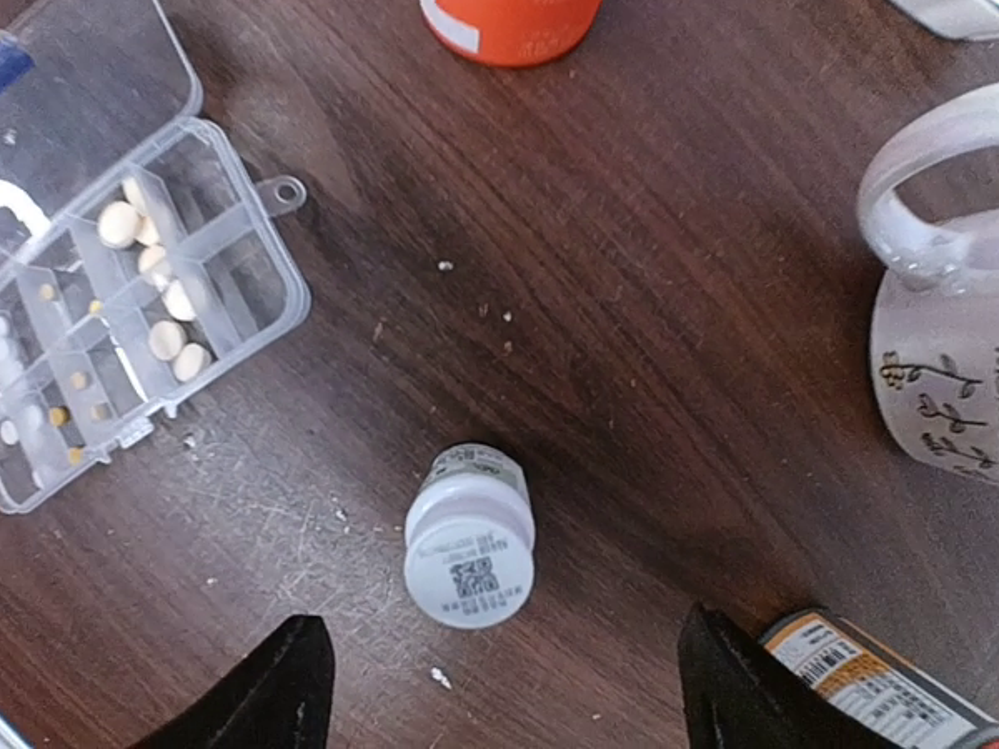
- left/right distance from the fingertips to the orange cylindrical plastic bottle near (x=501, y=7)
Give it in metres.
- Left by 0.001 m
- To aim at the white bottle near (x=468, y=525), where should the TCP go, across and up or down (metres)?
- Left by 0.007 m, up by 0.014 m
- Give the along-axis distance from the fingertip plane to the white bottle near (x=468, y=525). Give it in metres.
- About 0.018 m
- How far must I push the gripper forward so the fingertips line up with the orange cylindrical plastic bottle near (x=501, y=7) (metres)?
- About 0.076 m
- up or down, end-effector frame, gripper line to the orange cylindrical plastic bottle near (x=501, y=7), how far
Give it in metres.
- Up by 0.113 m
